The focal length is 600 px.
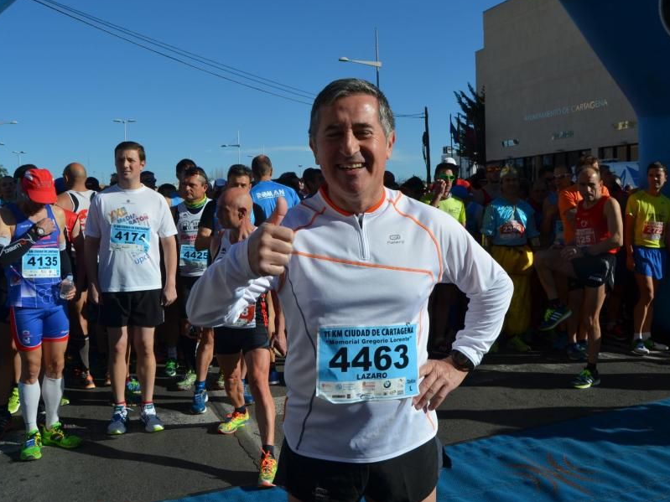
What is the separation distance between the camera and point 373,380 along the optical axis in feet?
5.88

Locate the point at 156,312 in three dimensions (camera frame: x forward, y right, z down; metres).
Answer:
(4.65, -1.38, 0.47)

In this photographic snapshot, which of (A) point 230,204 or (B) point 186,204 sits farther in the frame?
(B) point 186,204

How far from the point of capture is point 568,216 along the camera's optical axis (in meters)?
6.29

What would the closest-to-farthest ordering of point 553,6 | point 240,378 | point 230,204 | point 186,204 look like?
1. point 230,204
2. point 240,378
3. point 186,204
4. point 553,6

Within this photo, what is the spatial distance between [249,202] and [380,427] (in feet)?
7.72

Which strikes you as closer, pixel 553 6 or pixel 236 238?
pixel 236 238

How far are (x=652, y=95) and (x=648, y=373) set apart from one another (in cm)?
303

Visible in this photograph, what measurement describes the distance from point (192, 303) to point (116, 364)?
3.20 metres

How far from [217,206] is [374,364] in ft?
8.11

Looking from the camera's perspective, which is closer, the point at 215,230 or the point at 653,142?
the point at 215,230

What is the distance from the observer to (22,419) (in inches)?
192

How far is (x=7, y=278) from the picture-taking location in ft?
13.4

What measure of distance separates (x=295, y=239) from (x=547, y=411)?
3814 mm

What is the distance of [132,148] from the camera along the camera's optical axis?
4.62 m

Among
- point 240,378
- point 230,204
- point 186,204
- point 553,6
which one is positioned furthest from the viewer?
point 553,6

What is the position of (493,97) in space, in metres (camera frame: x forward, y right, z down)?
(34.62, 9.22, -8.93)

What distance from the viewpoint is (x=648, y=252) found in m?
6.50

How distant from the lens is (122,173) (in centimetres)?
463

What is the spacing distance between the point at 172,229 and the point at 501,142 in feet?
105

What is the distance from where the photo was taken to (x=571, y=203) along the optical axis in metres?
6.31

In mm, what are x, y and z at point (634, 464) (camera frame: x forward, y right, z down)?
(3766, 1880, 1343)

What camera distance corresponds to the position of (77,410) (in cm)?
519
